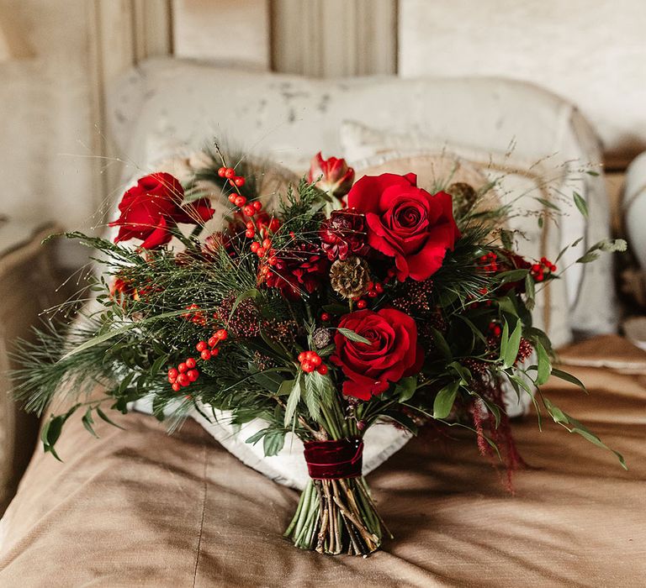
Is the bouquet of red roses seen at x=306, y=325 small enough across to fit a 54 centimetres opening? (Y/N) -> Y
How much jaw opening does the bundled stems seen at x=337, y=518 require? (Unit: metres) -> Best guess: 0.079 metres.
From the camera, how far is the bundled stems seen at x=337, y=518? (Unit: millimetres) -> Somewhere near 902 millimetres.
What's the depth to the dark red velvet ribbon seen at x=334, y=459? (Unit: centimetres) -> Estimated at 88.1 centimetres.
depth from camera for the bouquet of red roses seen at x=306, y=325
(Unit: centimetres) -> Looks like 84.3 centimetres.
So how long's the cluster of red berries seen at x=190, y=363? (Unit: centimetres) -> It's 6.3 centimetres long.
